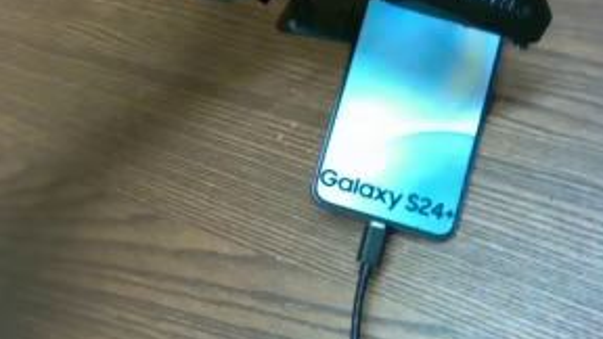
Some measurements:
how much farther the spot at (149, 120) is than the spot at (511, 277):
85 millimetres
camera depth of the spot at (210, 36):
447 millimetres
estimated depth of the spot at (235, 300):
386 millimetres
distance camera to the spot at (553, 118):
374 millimetres
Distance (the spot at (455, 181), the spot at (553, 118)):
61 millimetres
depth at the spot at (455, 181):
362 millimetres
